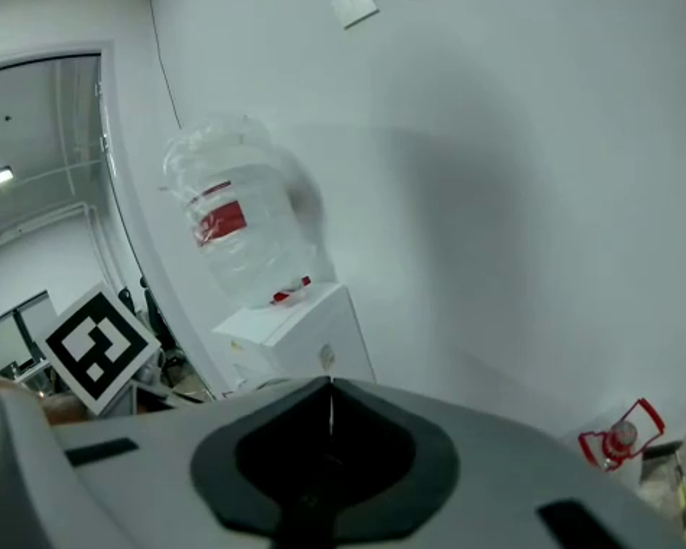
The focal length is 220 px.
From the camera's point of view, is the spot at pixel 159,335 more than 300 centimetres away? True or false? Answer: false
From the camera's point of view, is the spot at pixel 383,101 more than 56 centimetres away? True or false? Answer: false
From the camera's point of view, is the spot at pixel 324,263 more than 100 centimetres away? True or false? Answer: false
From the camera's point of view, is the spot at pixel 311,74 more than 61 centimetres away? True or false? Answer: false
